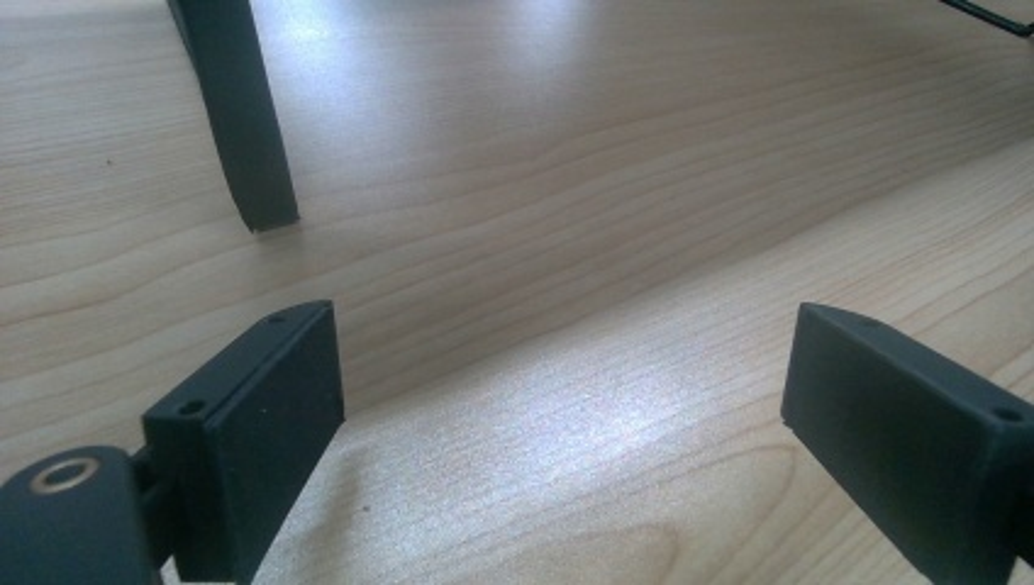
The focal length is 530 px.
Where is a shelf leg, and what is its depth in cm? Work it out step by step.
Pixel: (235, 115)
Edges: (208, 119), (271, 98)
Size in the image = √((271 − 208)² + (119 − 98)²) = 66 px
Actual size ≈ 1.4 cm
Depth = focal length × actual size / size in the image = 530 × 1.4 / 66 = 11.2 cm
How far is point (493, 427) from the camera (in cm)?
12.1
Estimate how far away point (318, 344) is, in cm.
8.5
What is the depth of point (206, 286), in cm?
13.6
